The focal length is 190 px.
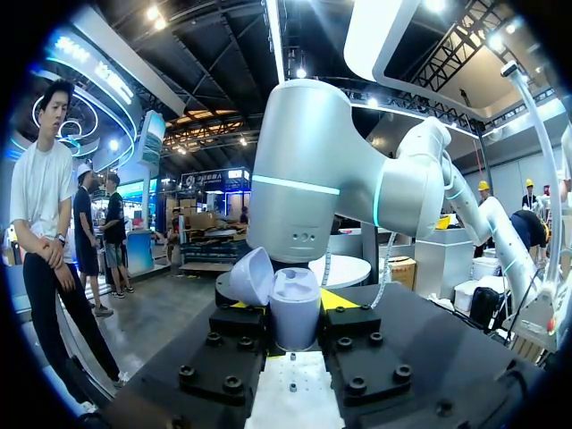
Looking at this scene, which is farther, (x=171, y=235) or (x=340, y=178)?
(x=171, y=235)

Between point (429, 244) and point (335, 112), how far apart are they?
226.1cm

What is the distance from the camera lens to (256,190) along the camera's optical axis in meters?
0.188

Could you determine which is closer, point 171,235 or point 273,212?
point 273,212

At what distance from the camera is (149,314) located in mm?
1277

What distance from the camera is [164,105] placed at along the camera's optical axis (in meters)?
2.554

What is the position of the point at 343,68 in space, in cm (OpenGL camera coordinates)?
(93.3, 286.0, -264.0)

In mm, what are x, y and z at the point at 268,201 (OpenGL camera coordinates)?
(-25, 17, -181)

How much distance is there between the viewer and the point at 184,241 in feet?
10.458

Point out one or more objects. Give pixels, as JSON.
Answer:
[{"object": "earbud case", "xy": [295, 303]}, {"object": "lid", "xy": [252, 276]}]

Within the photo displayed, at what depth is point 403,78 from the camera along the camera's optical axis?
243.4 cm

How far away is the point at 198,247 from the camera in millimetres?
2965

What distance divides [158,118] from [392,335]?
13.013ft

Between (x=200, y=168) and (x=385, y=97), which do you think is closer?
(x=385, y=97)

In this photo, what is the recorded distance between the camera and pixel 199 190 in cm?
548.3

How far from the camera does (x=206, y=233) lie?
310.1 cm

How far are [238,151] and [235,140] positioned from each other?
42.8cm

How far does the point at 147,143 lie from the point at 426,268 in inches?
174.31
